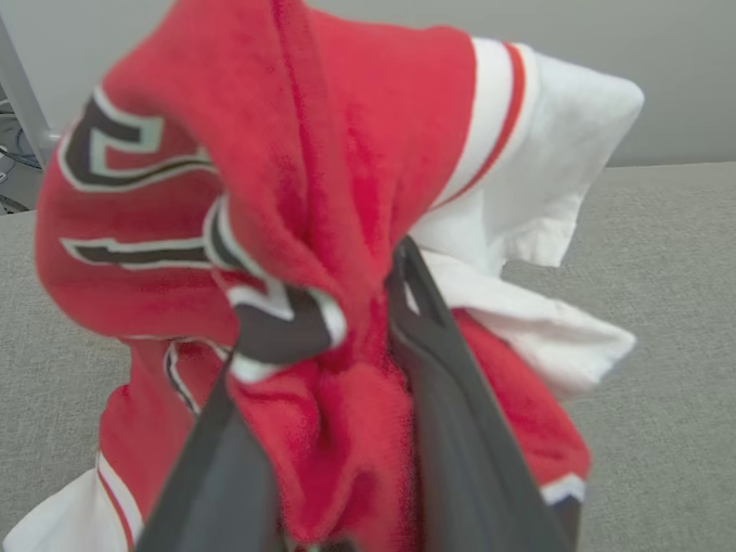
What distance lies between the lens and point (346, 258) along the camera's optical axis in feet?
0.24

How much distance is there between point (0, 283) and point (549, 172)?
342mm

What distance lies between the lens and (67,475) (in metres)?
0.26

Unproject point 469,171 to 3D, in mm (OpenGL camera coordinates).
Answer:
(19, 20, -100)

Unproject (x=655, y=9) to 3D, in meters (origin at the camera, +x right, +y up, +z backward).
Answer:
(0.299, 0.277, -0.536)

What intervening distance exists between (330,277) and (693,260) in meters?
0.37

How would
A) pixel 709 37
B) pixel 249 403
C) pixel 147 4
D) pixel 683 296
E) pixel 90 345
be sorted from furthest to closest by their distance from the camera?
1. pixel 709 37
2. pixel 147 4
3. pixel 683 296
4. pixel 90 345
5. pixel 249 403

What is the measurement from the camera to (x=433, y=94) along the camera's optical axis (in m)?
0.09

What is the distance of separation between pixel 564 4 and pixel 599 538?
0.48 m

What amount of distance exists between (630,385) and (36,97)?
0.59m

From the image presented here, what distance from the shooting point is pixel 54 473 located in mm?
255

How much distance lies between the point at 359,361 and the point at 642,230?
1.214ft

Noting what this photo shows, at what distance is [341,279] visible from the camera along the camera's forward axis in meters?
0.07

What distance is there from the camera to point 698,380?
0.32 meters

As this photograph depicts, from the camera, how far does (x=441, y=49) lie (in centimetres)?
9.6

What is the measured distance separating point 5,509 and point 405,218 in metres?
0.27

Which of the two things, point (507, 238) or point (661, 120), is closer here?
point (507, 238)

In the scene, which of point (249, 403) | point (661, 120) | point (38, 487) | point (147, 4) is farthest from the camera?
point (661, 120)

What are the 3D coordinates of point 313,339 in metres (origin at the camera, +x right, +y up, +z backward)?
(-0.007, -0.009, -0.072)

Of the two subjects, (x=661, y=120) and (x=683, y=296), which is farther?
(x=661, y=120)

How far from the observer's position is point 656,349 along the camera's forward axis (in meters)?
0.32

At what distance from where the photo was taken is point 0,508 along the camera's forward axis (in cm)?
24.5

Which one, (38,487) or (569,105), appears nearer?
(569,105)
